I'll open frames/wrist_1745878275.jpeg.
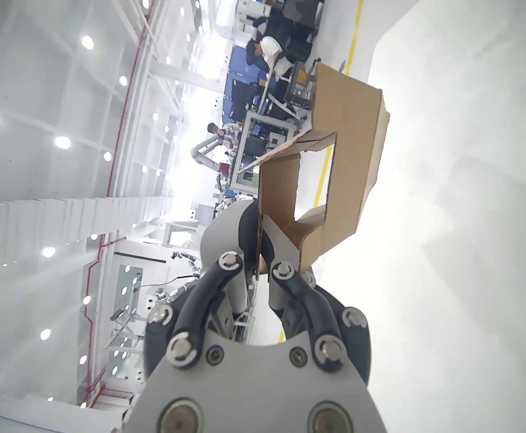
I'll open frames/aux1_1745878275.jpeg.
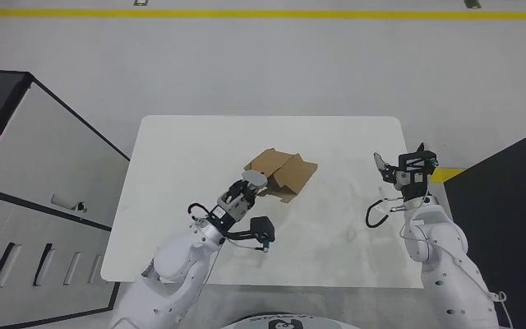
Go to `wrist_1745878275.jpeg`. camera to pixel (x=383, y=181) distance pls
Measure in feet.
1.3 feet.

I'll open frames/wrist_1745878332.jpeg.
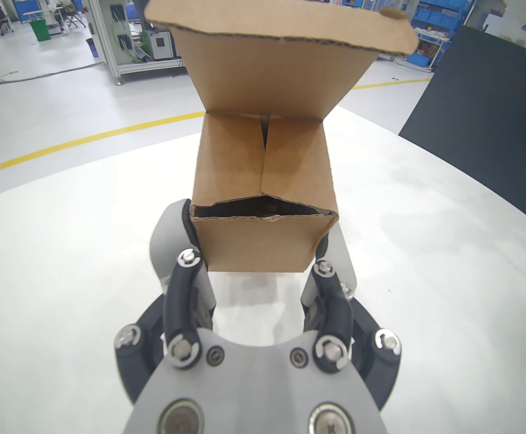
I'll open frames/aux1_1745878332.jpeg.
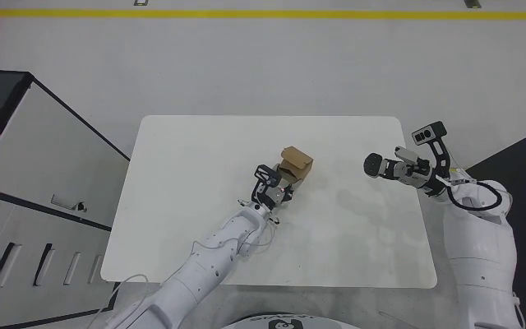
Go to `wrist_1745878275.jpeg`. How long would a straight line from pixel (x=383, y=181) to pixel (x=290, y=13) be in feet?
14.5 feet.

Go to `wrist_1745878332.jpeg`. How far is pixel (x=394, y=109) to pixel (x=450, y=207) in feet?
9.5 feet.

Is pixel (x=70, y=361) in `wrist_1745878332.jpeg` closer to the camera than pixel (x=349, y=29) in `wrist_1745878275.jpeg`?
Yes.

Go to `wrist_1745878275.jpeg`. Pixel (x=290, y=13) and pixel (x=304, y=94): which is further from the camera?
Pixel (x=290, y=13).

